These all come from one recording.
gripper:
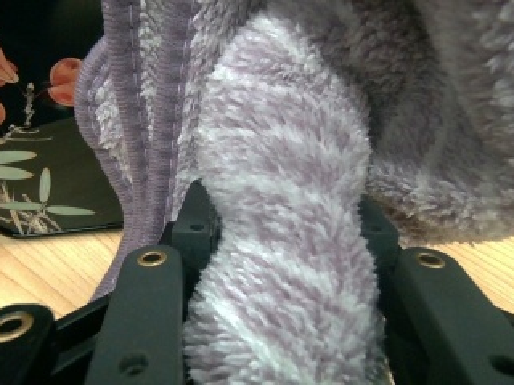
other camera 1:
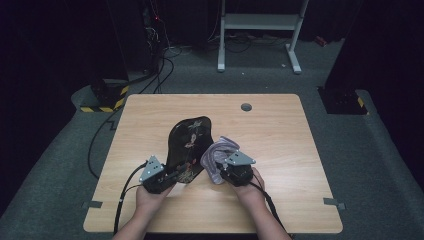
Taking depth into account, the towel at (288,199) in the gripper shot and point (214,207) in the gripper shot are 2 centimeters apart.
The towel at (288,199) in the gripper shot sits 8 centimeters from the camera.
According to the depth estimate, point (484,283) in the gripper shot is 18 centimeters from the camera.
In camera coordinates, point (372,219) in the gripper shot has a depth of 8 centimeters.
